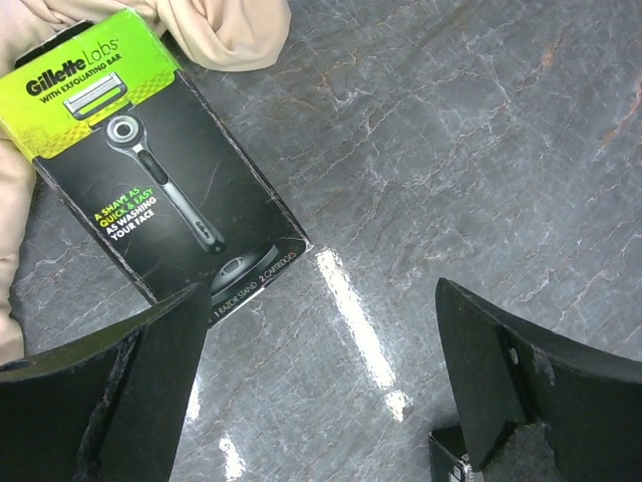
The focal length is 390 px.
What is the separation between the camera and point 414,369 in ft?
1.082

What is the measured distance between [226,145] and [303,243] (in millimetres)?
78

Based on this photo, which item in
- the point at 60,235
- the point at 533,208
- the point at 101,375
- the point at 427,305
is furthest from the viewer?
the point at 533,208

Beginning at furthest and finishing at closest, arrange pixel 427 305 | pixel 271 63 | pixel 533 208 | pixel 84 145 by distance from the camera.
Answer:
pixel 533 208 > pixel 427 305 > pixel 271 63 > pixel 84 145

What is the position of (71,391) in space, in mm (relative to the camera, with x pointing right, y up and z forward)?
(-46, -27, 70)

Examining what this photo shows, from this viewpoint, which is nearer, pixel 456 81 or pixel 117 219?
pixel 117 219

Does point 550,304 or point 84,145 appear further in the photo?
point 550,304

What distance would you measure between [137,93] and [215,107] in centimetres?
6.8

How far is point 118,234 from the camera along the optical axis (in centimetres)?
22.9

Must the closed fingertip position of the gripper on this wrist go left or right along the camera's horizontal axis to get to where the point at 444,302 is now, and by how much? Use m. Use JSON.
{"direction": "right", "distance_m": 0.043}

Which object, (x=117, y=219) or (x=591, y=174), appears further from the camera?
(x=591, y=174)

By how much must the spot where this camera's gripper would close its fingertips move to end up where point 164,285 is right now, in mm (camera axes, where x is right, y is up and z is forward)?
(-96, -7, 85)

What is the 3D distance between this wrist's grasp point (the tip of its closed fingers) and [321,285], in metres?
0.162

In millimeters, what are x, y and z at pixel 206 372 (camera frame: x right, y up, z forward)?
(-89, -95, 289)

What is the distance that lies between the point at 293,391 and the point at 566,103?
0.360 m

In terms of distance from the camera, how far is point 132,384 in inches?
3.59

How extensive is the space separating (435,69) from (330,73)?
9.5 centimetres

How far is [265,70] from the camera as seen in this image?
0.987 feet

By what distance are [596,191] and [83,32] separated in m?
0.437

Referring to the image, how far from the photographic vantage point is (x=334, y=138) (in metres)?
0.314

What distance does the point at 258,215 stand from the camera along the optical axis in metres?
0.249

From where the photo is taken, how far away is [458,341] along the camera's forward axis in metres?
0.124

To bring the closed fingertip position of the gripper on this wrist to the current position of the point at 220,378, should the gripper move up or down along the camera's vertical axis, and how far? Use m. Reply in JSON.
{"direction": "down", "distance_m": 0.082}

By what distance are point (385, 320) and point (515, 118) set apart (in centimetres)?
21.8

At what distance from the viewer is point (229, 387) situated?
0.293 meters

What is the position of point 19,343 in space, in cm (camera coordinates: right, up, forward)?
(-20.0, -6.6, 25.3)

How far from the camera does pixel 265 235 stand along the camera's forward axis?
0.820 feet
